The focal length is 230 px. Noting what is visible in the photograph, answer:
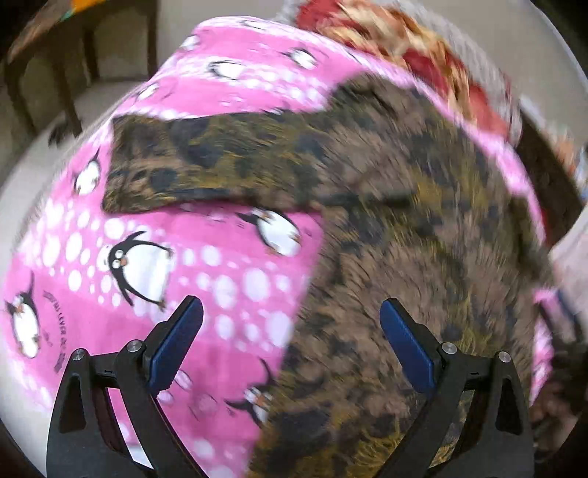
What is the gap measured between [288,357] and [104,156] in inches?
8.87

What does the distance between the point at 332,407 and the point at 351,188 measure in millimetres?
172

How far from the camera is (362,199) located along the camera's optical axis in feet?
0.624

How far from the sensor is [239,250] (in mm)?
152

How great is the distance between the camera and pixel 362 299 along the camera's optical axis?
0.508ft

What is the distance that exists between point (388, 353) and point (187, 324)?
13.7cm

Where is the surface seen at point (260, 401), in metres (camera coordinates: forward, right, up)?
(0.111, -0.019, -0.097)

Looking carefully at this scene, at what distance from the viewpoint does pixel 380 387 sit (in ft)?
0.420

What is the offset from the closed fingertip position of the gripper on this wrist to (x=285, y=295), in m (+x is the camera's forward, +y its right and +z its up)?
(0.016, -0.004, -0.001)

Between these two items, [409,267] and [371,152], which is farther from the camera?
[371,152]

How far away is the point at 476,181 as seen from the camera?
263mm

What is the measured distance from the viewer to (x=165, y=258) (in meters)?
0.131

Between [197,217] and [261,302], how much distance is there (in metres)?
0.075

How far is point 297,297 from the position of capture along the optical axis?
0.485 feet

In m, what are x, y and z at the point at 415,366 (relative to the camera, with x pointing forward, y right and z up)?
(0.068, 0.048, -0.049)

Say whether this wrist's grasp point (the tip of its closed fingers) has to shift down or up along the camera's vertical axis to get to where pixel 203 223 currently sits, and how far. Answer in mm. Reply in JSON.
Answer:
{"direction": "up", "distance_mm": 47}

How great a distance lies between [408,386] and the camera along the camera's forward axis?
131 millimetres

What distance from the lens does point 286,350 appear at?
0.426 feet

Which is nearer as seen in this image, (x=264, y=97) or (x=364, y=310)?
(x=364, y=310)

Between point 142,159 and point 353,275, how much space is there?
193 millimetres

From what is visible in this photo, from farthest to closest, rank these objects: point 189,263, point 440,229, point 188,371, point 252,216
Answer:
point 440,229, point 252,216, point 189,263, point 188,371

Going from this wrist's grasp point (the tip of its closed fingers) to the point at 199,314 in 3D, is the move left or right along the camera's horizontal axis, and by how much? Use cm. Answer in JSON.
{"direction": "left", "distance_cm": 4.5}

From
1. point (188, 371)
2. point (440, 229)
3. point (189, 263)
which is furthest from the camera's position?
point (440, 229)

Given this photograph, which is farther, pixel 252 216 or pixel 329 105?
pixel 329 105

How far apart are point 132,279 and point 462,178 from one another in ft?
1.290

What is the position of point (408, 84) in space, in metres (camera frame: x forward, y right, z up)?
(0.289, 0.207, 0.275)

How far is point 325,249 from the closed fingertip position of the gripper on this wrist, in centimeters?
5.0
